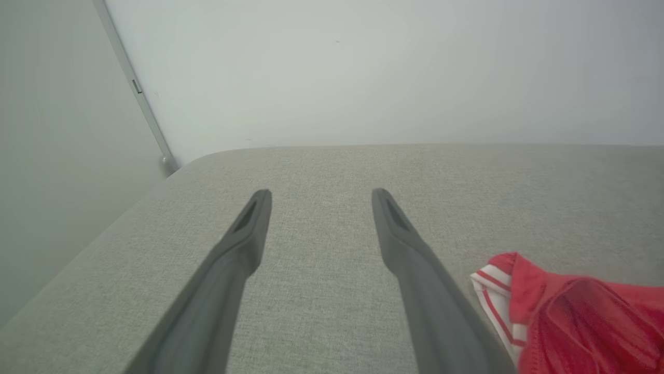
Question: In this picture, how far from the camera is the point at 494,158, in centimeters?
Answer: 37.1cm

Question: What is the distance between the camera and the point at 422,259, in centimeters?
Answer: 7.0cm

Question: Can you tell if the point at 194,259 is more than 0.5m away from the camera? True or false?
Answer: false

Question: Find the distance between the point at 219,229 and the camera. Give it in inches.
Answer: 11.5in

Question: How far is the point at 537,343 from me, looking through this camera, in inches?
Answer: 5.3in

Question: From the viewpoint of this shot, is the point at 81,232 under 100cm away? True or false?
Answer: true

